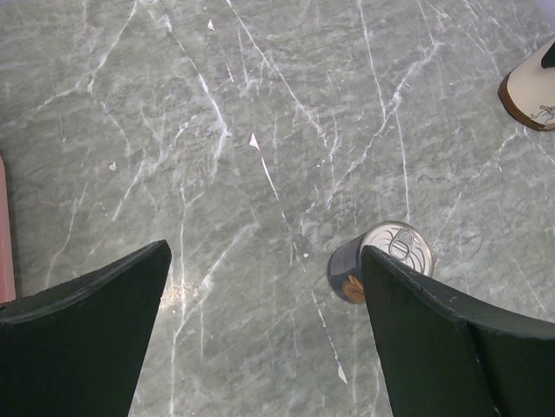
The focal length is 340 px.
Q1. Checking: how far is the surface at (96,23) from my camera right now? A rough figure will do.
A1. Somewhere near 47cm.

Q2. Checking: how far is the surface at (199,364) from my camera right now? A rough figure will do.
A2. Somewhere near 37cm.

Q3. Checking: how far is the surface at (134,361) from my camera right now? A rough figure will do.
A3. Somewhere near 12cm.

